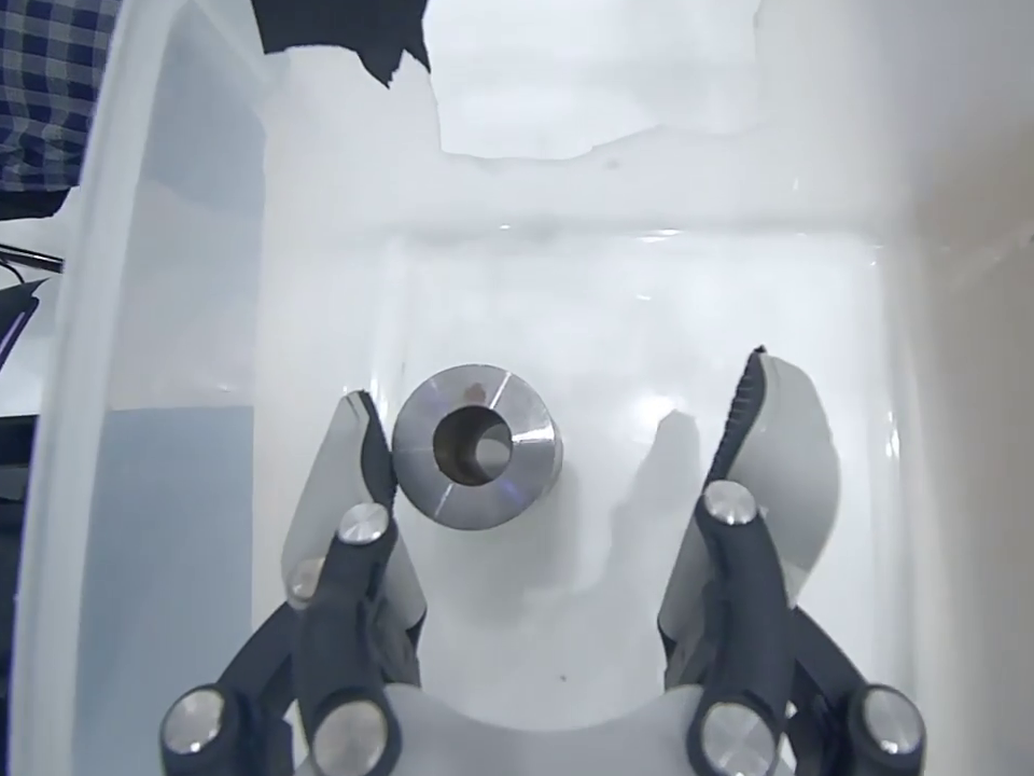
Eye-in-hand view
Query: In the real world, how wide is the steel bushing at (474, 458)? Round it.
Result: about 4 cm
Query: please estimate depth for the steel bushing at (474, 458)
Round it.
Result: about 12 cm
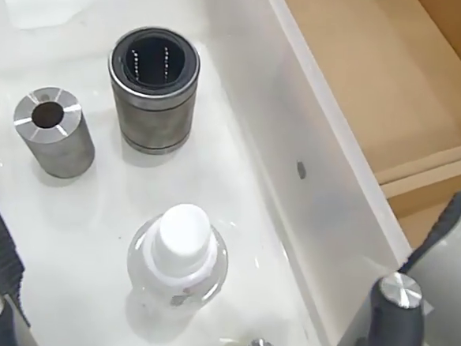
Query: In the real world, how wide is the dark linear bearing at (151, 89)? Round it.
Result: about 5 cm
Query: please estimate depth for the grey metal cylinder at (52, 133)
Round it.
Result: about 21 cm
